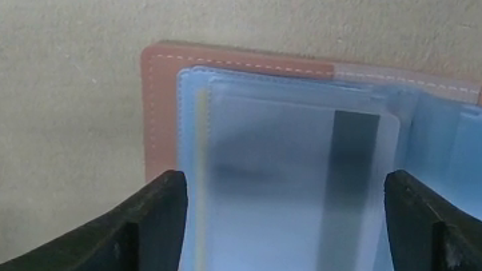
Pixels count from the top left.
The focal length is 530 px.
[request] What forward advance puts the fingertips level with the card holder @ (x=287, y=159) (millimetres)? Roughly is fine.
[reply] 11 mm.
